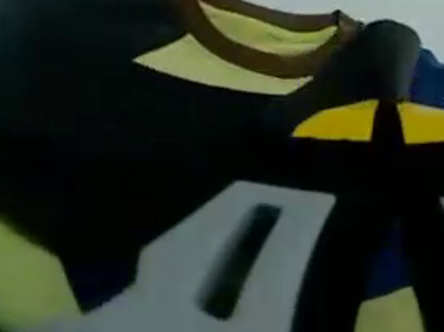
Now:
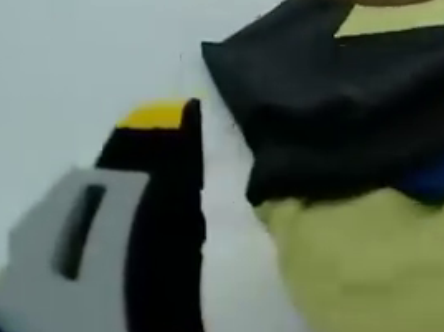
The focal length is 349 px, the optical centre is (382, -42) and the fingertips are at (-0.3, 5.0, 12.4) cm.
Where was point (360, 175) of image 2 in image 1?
[28, 227]
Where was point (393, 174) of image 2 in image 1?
[64, 253]
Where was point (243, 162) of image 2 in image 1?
out of view
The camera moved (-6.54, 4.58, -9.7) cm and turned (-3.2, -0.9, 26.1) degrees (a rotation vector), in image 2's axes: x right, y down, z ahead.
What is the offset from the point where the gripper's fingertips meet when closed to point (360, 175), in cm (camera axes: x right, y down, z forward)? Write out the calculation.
Same point in image 1: (28, 227)
Lens distortion: too large to triangulate
Depth by eye ≈ 15.1 cm
Right of the camera ≈ -1.1 cm
Down from the camera ≈ 10.9 cm
Offset = (right, down, depth) − fingertips = (-1.1, 10.9, 15.1) − (-0.3, 5.0, 12.4) = (-0.8, 5.9, 2.7) cm
If I closed now, would that point be between the fingertips? no
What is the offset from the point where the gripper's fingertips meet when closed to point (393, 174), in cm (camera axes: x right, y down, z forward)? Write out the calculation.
Same point in image 1: (64, 253)
Lens distortion: too large to triangulate
Depth by eye ≈ 15.7 cm
Right of the camera ≈ 0.6 cm
Down from the camera ≈ 11.2 cm
Offset = (right, down, depth) − fingertips = (0.6, 11.2, 15.7) − (-0.3, 5.0, 12.4) = (0.9, 6.2, 3.3) cm
If I closed now, would that point be between the fingertips? no
